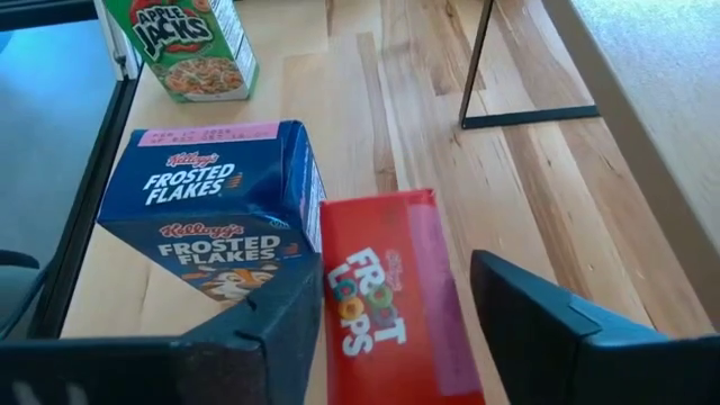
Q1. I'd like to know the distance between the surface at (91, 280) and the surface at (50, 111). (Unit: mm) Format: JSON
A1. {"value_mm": 180}

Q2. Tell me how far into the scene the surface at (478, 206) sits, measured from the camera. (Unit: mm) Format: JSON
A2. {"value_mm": 244}

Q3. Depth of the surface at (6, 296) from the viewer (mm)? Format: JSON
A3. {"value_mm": 236}

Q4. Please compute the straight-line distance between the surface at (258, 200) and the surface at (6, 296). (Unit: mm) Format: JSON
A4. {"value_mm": 239}

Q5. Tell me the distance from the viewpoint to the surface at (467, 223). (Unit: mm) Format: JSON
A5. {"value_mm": 239}

